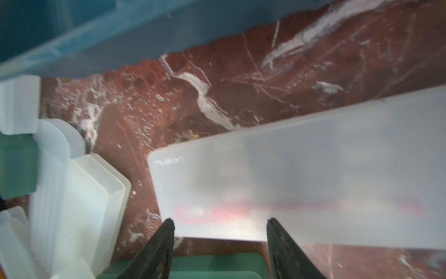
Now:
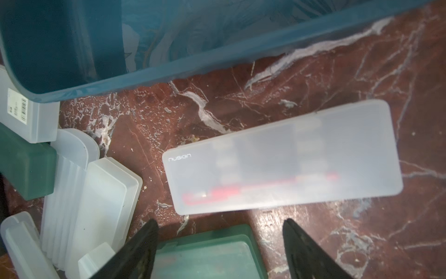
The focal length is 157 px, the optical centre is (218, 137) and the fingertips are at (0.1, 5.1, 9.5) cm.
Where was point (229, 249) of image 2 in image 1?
out of view
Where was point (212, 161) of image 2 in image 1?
[211, 167]
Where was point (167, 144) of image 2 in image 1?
[159, 141]
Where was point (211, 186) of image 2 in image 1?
[211, 202]
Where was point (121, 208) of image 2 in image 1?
[103, 217]
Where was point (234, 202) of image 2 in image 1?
[242, 227]
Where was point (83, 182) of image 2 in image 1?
[64, 182]
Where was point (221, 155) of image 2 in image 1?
[224, 159]
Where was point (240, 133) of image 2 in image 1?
[253, 130]
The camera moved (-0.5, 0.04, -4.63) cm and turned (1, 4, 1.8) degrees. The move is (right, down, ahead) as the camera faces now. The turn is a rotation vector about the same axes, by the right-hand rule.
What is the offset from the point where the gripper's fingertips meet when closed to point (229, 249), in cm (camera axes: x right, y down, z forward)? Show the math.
Same point in image 1: out of view, so can't triangulate
Depth ≈ 16.2 cm
Right of the camera ≈ 1.1 cm
Down from the camera ≈ 10.8 cm
From the fingertips = (right, down, depth) − fingertips = (1.1, 10.8, 16.2) − (0.1, 5.1, 9.5) = (1.0, 5.7, 6.7) cm
Would closing now pinch that exact spot? no
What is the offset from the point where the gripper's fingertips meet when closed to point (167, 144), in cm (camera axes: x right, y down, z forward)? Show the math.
Same point in image 1: (159, 141)
Lens distortion: small
Corrected for the turn = (159, 141) rotated by (-1, -4, -1.8) degrees = (146, 146)
Shift in x = 146 − 167 = -21 px
Pixels from centre = 146 − 218 = -72 px
Depth = (focal length × move right − pixels from centre × move ahead) / shift = (157 × (-0.5) − (-72) × (-4.63)) / (-21) = (-78.5 − 333.36) / (-21) = -411.86 / (-21) = 19.6 cm
Right of the camera = (x − centre x) × depth / focal length = (167 − 218) × 19.6 / 157 = -6.4 cm
Down from the camera = (y − centre y) × depth / focal length = (144 − 137) × 19.6 / 157 = 0.9 cm
From the fingertips = (right, down, depth) − fingertips = (-6.4, 0.9, 19.6) − (0.1, 5.1, 9.5) = (-6.5, -4.2, 10.1) cm
Would closing now pinch that exact spot? no
